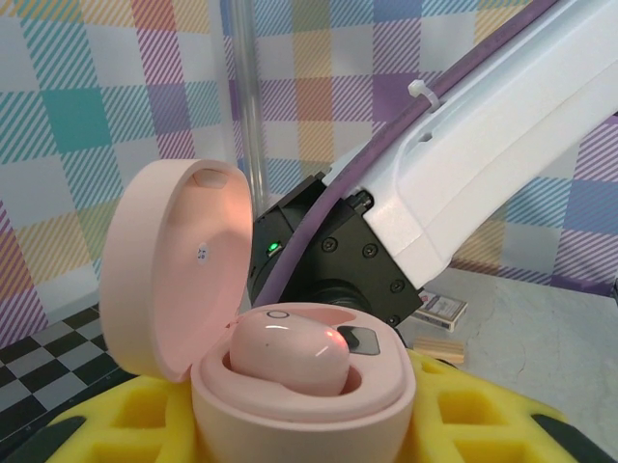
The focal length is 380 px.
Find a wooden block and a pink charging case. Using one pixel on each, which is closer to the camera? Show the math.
Wooden block: at (451, 351), depth ≈ 46.6 cm
Pink charging case: at (177, 253), depth ≈ 8.0 cm
Comparison: 8.0 < 46.6
Answer: pink charging case
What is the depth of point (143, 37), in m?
0.640
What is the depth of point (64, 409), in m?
0.377
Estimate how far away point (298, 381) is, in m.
0.065
